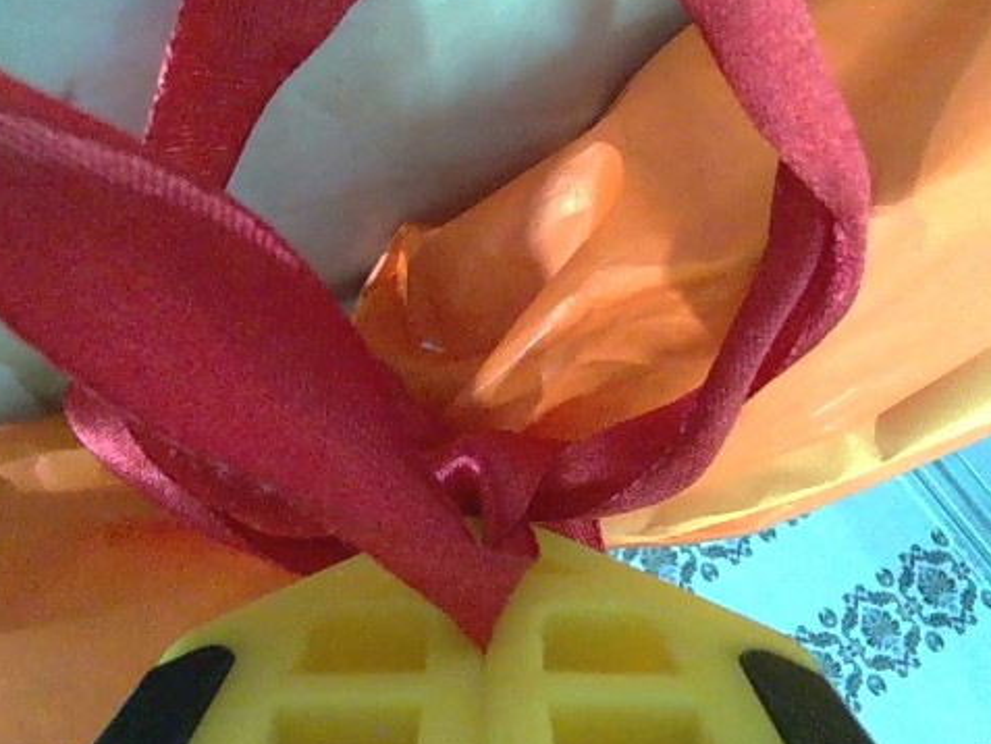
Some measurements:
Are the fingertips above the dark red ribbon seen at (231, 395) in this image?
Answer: no
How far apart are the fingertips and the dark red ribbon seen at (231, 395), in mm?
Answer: 46
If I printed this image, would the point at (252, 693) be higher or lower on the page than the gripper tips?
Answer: lower
